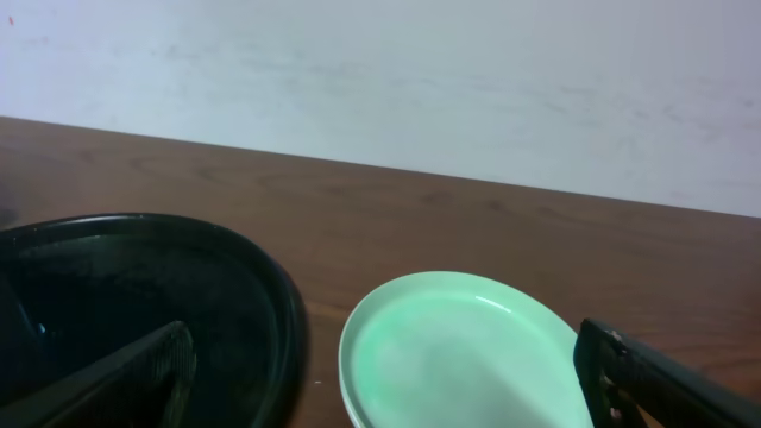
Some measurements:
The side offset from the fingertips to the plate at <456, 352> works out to 6.1 centimeters to the right.
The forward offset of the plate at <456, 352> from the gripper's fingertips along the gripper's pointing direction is 15.7 centimeters.
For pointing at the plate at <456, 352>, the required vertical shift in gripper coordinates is down.
